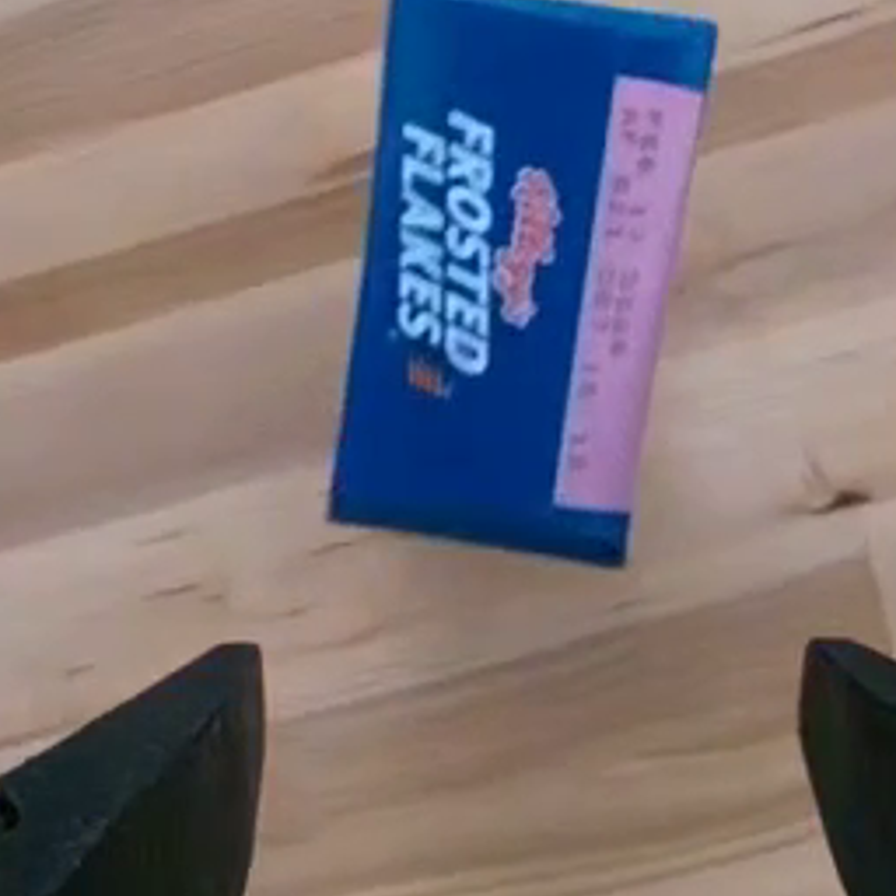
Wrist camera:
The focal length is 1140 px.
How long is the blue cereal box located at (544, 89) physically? 69 millimetres
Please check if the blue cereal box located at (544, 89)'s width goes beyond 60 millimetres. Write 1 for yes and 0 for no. 0
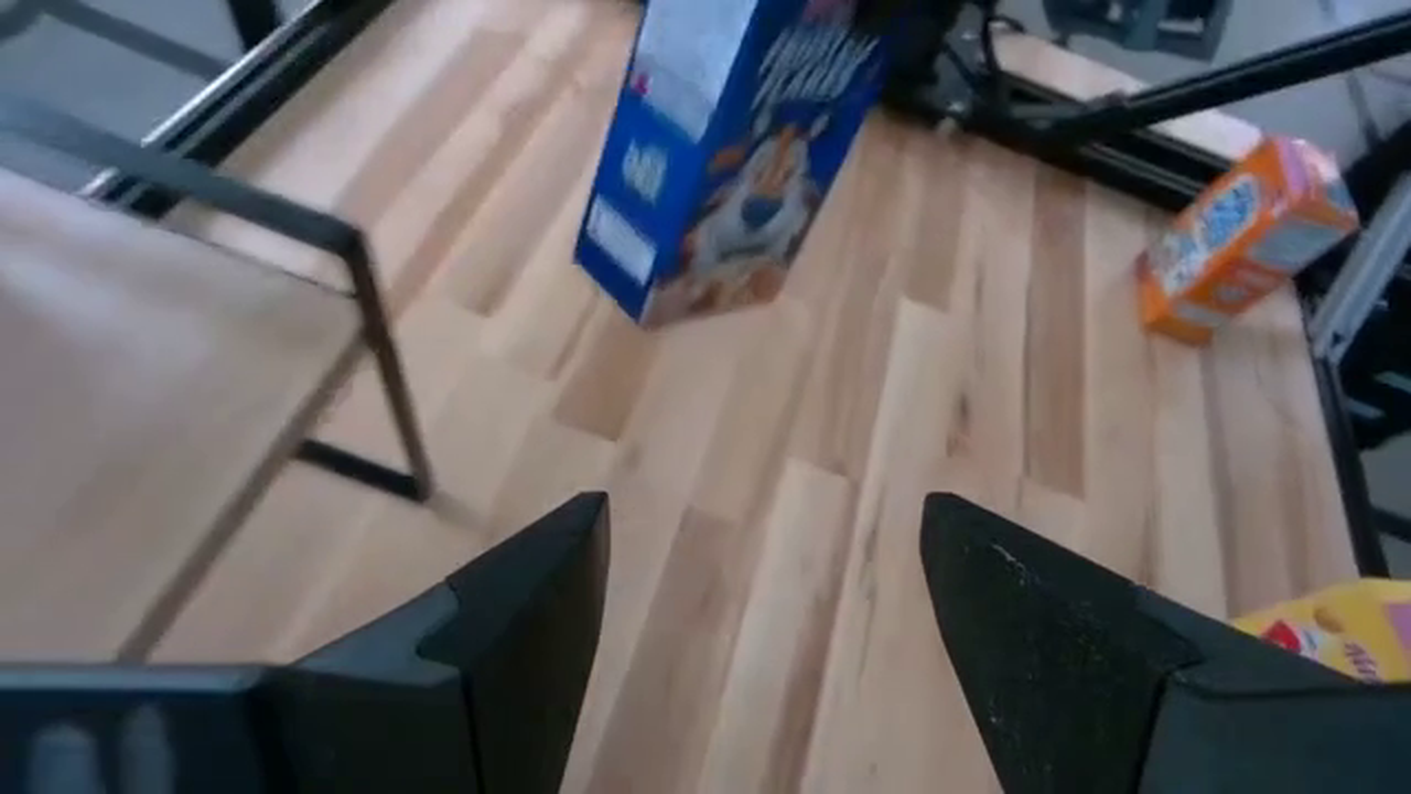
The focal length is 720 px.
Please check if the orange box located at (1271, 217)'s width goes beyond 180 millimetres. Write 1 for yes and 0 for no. 0
